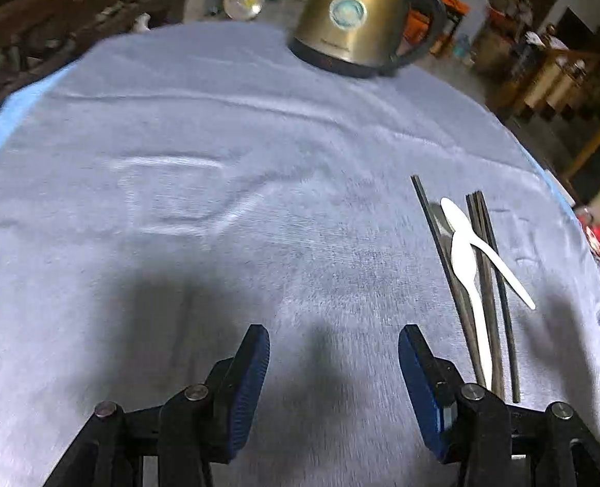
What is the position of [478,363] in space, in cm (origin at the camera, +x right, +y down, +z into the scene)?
(13.0, 8.9, 19.3)

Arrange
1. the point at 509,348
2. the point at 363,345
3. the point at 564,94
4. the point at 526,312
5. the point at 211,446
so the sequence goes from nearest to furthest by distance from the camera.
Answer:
the point at 211,446, the point at 363,345, the point at 509,348, the point at 526,312, the point at 564,94

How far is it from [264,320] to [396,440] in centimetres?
10.6

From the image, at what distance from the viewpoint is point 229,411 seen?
0.235 feet

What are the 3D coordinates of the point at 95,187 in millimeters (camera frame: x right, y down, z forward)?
(-157, -43, 202)

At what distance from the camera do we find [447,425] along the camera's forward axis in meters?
0.06

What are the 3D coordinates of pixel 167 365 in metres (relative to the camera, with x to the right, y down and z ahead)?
(-0.072, 0.064, 0.150)

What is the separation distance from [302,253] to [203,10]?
264.3cm

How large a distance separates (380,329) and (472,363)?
0.262 feet

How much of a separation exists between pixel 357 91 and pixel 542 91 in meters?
3.07

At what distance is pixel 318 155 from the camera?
0.28 m

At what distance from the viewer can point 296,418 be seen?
15.0 cm

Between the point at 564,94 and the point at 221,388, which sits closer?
the point at 221,388

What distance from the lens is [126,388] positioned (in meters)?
0.14

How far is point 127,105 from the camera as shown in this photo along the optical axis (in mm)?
267

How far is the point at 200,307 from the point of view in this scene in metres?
0.17

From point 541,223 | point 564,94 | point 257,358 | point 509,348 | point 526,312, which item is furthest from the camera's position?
point 564,94

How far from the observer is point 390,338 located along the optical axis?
0.629 ft

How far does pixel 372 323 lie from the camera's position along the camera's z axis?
196mm

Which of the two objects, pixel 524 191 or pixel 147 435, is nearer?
pixel 147 435

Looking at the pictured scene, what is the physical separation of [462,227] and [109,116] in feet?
1.18

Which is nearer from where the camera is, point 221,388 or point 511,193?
point 221,388

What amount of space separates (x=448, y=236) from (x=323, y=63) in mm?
313
